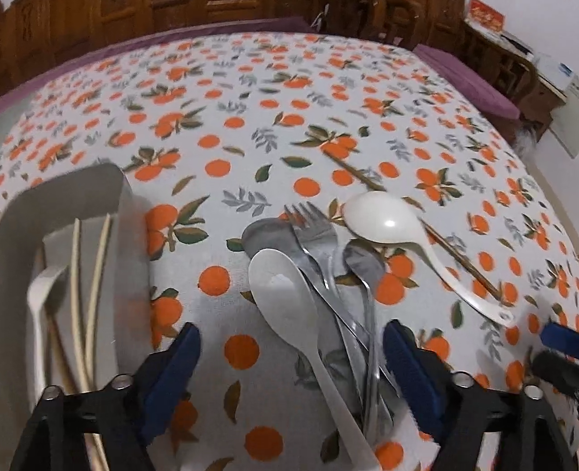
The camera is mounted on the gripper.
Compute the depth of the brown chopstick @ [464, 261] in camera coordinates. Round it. 8 inches
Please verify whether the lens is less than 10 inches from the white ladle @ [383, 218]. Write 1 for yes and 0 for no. 1
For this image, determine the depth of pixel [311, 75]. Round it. 14 inches
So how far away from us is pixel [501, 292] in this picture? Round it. 7 inches
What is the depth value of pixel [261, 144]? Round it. 10 inches
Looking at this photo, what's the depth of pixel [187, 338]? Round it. 4 inches
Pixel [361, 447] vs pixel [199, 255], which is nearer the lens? pixel [361, 447]
